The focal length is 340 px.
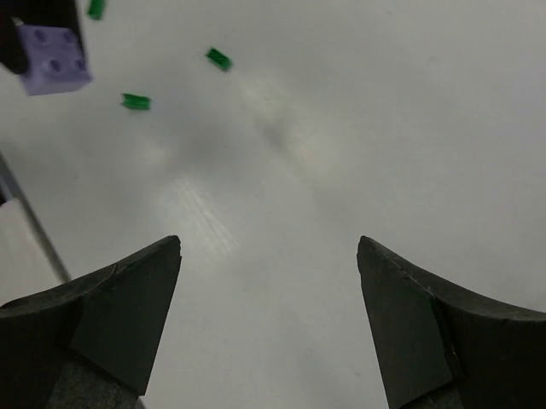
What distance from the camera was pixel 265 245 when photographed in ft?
1.369

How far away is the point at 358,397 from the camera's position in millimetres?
381

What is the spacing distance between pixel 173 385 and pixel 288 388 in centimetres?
14.7

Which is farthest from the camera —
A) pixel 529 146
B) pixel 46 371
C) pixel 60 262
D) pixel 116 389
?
pixel 60 262

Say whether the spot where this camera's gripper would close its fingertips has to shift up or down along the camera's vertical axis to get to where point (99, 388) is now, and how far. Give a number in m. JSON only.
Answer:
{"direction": "down", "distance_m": 0.029}

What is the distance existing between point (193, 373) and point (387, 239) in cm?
29.2

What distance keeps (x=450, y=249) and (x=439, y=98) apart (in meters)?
0.180

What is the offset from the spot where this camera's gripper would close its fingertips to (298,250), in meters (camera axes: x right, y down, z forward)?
(0.028, 0.039, 0.261)

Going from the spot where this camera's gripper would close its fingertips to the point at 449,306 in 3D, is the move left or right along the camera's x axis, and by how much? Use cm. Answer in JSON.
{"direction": "right", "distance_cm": 4.3}

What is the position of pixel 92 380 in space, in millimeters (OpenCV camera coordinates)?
(-46, 44, 82)

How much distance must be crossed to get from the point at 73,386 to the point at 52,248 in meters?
0.482

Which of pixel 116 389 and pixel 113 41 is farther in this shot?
pixel 113 41

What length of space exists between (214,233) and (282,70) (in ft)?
0.757

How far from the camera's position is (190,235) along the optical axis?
0.435m

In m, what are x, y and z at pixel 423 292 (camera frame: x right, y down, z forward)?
(0.036, 0.023, 0.084)

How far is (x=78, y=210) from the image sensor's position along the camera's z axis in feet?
1.536

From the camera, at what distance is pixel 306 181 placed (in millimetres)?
417

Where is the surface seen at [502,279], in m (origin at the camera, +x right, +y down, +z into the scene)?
(0.247, 0.085, 0.368)

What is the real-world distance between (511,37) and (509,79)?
0.173ft

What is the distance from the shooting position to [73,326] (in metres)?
0.074

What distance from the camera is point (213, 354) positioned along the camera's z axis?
1.360 ft

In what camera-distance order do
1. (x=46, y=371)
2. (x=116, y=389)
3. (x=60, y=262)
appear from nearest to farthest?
(x=46, y=371)
(x=116, y=389)
(x=60, y=262)

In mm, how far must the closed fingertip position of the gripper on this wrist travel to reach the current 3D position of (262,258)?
272

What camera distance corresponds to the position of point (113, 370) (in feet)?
0.299

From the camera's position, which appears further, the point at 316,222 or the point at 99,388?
the point at 316,222

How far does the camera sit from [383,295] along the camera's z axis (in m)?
0.112
